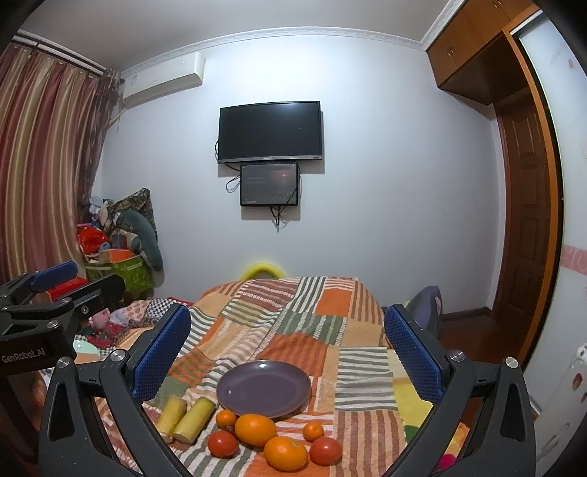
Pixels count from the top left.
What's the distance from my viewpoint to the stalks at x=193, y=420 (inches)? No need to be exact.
10
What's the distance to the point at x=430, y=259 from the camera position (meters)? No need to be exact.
1.56
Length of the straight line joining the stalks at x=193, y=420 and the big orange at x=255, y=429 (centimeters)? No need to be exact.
11
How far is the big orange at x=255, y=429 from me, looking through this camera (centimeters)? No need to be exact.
25
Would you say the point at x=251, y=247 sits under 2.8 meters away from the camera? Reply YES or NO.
YES.
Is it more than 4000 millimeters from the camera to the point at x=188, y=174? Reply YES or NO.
NO.
